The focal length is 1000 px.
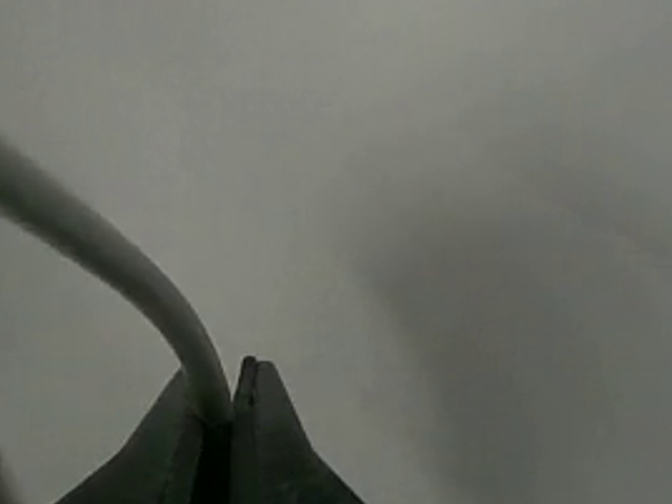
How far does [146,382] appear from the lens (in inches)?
8.76

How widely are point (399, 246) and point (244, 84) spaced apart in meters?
0.05

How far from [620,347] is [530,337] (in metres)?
0.01

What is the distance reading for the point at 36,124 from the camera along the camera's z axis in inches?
9.78

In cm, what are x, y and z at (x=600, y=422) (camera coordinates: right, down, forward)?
(4.3, 2.8, 16.5)

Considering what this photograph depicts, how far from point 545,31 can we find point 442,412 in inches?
2.73

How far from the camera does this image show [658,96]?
0.16 metres

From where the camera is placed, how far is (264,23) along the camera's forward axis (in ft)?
0.68

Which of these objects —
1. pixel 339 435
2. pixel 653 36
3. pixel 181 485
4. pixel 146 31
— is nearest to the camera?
pixel 181 485

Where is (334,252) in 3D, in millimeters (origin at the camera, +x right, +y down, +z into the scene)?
(-1, 0, 196)

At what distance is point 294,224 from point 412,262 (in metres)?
0.03

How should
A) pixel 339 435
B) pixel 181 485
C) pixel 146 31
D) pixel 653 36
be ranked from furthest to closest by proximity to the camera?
pixel 146 31 → pixel 339 435 → pixel 653 36 → pixel 181 485

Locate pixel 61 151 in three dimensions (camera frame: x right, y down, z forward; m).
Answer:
(-0.069, -0.025, 0.243)

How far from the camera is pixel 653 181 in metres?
0.16

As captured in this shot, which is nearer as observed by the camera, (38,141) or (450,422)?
(450,422)

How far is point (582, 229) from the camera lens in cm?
16.8

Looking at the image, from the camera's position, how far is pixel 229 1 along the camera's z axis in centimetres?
21.4

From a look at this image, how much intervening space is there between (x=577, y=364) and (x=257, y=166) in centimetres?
7.9

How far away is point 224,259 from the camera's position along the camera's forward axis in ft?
0.69

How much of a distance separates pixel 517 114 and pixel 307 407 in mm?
70

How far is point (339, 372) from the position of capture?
0.19m

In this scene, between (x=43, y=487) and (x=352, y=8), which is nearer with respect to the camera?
(x=352, y=8)
